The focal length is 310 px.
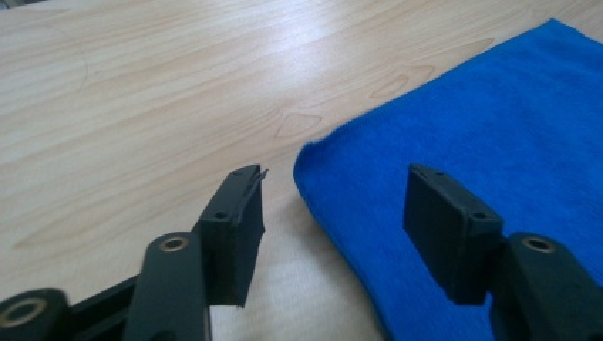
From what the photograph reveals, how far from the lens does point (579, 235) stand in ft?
0.50

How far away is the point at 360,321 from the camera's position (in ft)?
0.41

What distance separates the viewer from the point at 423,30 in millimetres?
243

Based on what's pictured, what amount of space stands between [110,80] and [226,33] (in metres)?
0.08

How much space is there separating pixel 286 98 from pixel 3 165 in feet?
0.48

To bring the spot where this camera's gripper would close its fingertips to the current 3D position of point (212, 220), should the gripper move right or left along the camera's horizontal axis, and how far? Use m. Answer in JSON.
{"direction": "left", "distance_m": 0.030}

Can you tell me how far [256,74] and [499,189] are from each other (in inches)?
6.18

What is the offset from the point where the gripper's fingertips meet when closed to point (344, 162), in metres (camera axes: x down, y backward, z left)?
(-0.012, -0.051, -0.013)

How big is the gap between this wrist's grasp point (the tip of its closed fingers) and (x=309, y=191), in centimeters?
4.1

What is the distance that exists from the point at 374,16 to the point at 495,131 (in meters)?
0.13

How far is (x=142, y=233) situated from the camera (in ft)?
0.45

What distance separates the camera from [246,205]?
8.0 cm

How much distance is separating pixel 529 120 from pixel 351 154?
0.12m

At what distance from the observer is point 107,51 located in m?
0.20

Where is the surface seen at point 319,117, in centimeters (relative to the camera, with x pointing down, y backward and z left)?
(-3.2, -18.4, -1.0)

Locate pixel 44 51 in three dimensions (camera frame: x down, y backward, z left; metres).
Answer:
(-0.075, -0.192, 0.161)

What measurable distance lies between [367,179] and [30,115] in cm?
18.4

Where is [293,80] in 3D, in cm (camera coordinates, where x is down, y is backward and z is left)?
(-5.8, -19.9, 0.5)

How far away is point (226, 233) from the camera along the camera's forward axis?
0.07 m

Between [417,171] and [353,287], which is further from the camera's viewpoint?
[353,287]

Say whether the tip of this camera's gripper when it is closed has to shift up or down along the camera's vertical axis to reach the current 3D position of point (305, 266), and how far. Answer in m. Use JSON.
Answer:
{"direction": "down", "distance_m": 0.035}

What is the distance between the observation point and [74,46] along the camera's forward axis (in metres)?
0.20

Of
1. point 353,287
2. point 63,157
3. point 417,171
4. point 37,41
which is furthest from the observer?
point 37,41

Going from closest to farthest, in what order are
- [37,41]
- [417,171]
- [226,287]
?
[226,287], [417,171], [37,41]

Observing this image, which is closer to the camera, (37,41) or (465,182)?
(465,182)

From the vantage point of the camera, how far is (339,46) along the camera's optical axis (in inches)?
8.75

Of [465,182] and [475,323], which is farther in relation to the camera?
[465,182]
